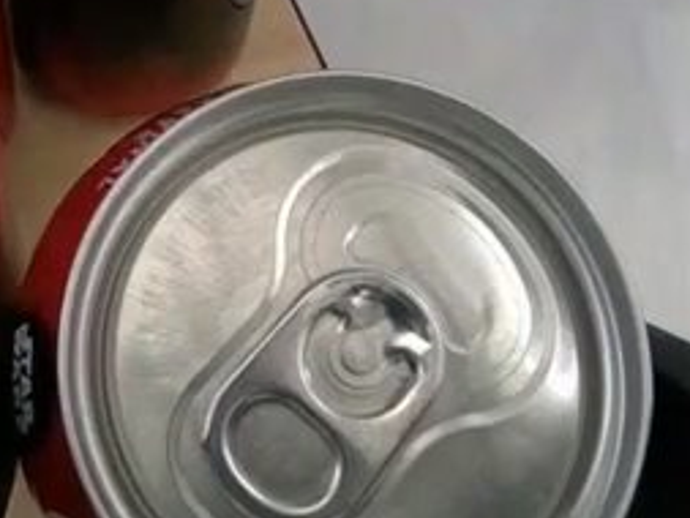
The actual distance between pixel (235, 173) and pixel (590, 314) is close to 3.5 centimeters.
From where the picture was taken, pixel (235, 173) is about 8.2 centimeters away.
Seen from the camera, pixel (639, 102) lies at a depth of 33.0 centimeters.
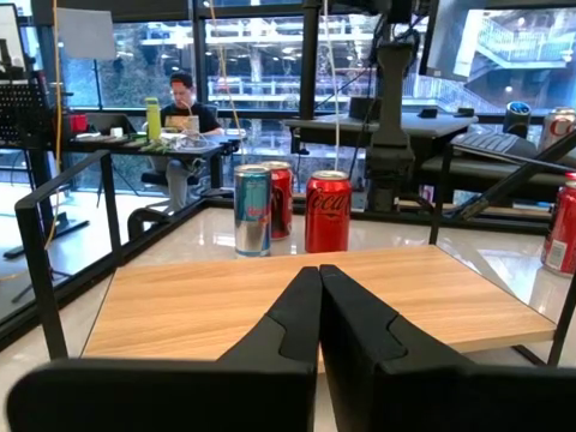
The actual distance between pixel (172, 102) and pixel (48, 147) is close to 149.9 centimeters.
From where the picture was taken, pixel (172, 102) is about 342.6 centimeters away.
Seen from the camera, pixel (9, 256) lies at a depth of 245.4 centimeters.
